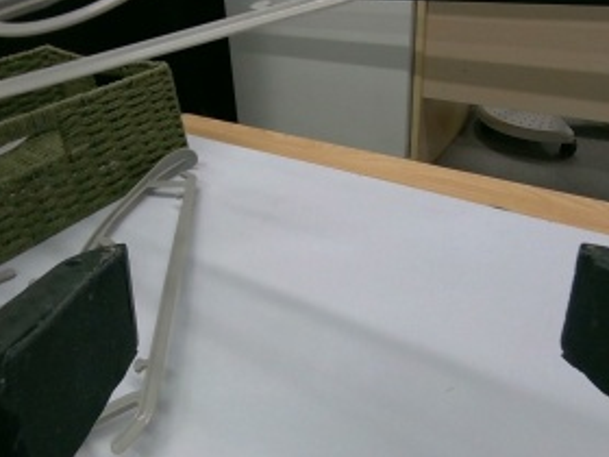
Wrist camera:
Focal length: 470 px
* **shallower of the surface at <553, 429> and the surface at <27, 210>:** The surface at <553, 429>.
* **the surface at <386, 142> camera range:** 165.3 cm.
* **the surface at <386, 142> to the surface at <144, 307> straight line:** 138.7 cm.
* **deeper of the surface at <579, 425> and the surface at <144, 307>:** The surface at <144, 307>.
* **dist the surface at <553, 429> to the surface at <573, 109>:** 128.8 cm.
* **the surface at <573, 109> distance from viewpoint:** 131.1 cm.
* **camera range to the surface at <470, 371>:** 30.4 cm.
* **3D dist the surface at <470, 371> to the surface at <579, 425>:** 6.5 cm.
